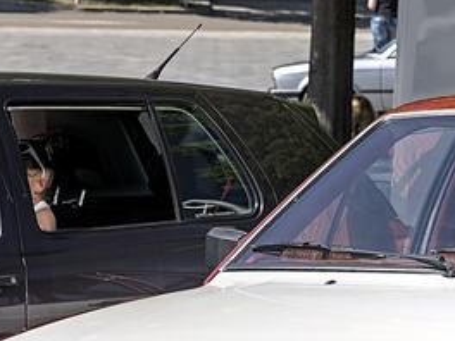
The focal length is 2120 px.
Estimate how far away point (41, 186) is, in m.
8.812
